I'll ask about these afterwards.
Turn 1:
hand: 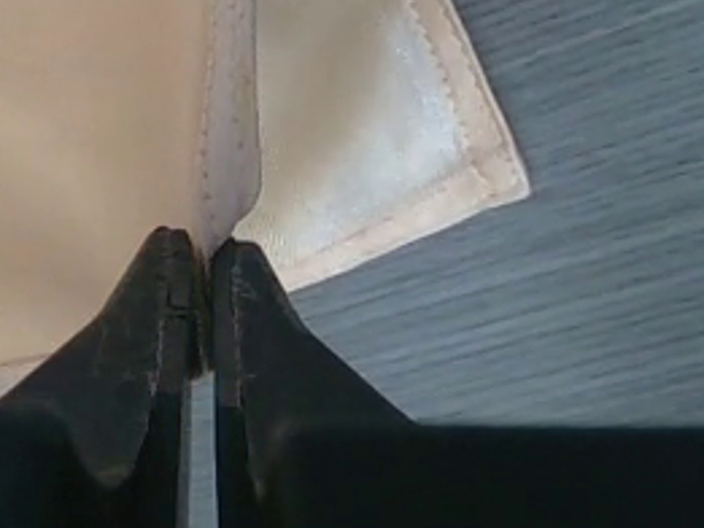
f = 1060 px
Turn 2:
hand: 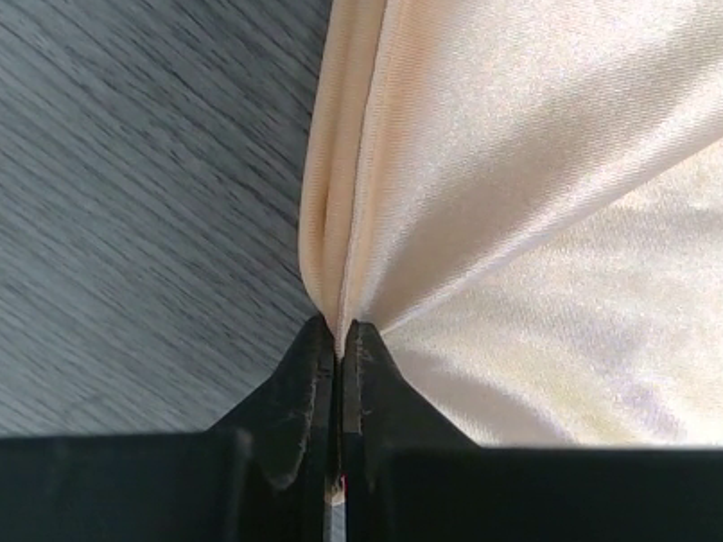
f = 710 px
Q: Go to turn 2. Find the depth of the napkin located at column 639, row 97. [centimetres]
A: 13.9 cm
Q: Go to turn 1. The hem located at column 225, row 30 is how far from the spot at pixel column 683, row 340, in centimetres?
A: 10.3 cm
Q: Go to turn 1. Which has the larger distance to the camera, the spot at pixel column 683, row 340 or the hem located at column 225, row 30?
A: the spot at pixel column 683, row 340
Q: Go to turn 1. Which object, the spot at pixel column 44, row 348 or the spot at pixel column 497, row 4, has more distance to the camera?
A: the spot at pixel column 44, row 348
